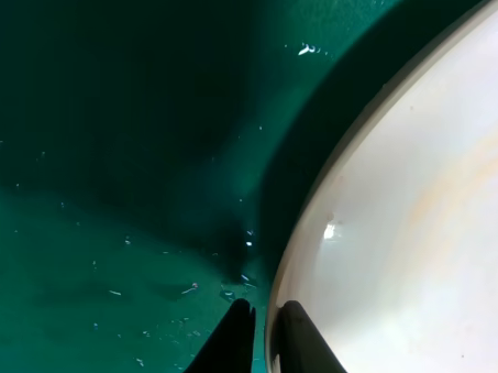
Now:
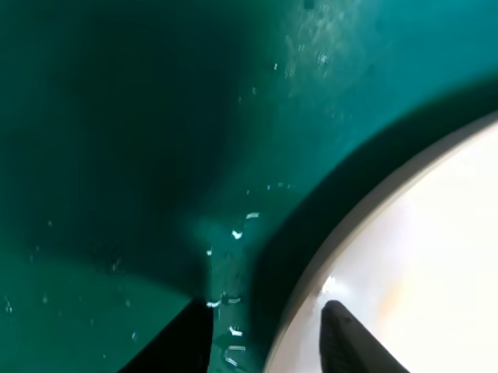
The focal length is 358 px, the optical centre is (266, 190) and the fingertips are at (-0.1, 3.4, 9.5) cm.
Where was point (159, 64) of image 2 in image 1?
out of view
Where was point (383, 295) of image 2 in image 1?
[416, 198]
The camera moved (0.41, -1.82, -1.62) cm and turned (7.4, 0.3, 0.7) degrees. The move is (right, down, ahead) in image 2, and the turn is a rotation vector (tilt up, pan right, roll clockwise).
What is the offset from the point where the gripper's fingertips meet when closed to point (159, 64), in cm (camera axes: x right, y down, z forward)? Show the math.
In image 1: out of view, so can't triangulate
Depth by eye ≈ 7.9 cm
Right of the camera = (x - centre x) · depth / focal length = (159 - 266) · 7.9 / 358 = -2.4 cm
Down from the camera = (y - centre y) · depth / focal length = (64 - 190) · 7.9 / 358 = -2.8 cm
Offset = (right, down, depth) - fingertips = (-2.4, -2.8, 7.9) - (-0.1, 3.4, 9.5) = (-2.3, -6.2, -1.6) cm
Between the fingers? no
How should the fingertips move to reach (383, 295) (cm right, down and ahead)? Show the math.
In image 1: (416, 198)
Lens distortion: small
Corrected for the turn = (416, 198) rotated by (-7.4, -0.3, -0.7) degrees = (416, 243)
Shift in y = 243 - 295 = -52 px
Pixels from centre = 243 - 190 = 53 px
Depth = (focal length · move down - pixels from centre · move ahead) / shift = (358 · (-1.82) - 53 · (-1.62)) / (-52) = (-651.56 - (-85.86)) / (-52) = -565.7 / (-52) = 10.9 cm
Right of the camera = (x - centre x) · depth / focal length = (383 - 266) · 10.9 / 358 = 3.6 cm
Down from the camera = (y - centre y) · depth / focal length = (295 - 190) · 10.9 / 358 = 3.2 cm
Offset = (right, down, depth) - fingertips = (3.6, 3.2, 10.9) - (-0.1, 3.4, 9.5) = (3.7, -0.2, 1.4) cm
Between the fingers? maybe
